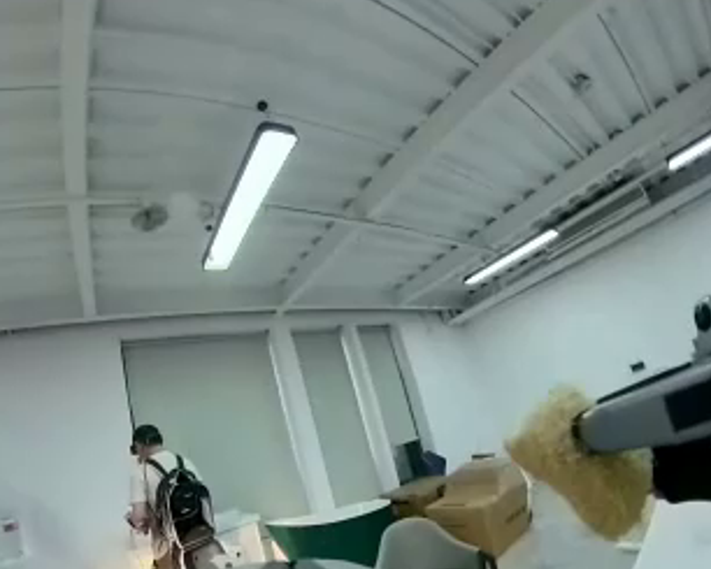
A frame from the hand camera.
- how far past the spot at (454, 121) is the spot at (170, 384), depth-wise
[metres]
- 0.64 m
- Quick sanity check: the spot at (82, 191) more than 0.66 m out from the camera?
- yes
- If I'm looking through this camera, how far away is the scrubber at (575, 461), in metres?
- 0.16 m
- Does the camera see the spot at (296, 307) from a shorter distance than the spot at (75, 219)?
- no
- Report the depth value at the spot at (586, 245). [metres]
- 3.85 m
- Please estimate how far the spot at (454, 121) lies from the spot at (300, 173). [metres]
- 0.96 m
